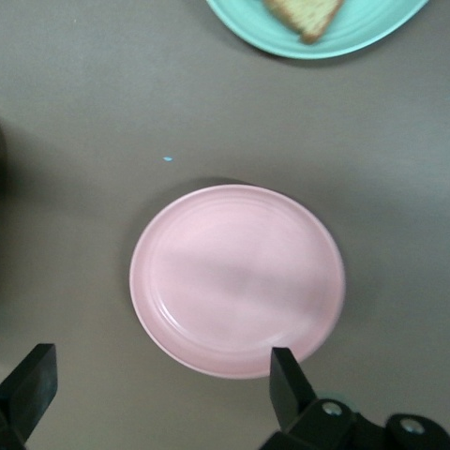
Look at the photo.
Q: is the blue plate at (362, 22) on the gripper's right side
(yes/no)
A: yes
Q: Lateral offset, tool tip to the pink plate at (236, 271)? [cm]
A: right: 5.9
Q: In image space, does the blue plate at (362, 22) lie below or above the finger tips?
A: above
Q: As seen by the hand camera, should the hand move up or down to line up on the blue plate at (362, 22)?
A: up
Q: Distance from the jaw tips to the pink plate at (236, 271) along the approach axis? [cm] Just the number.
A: 19.7
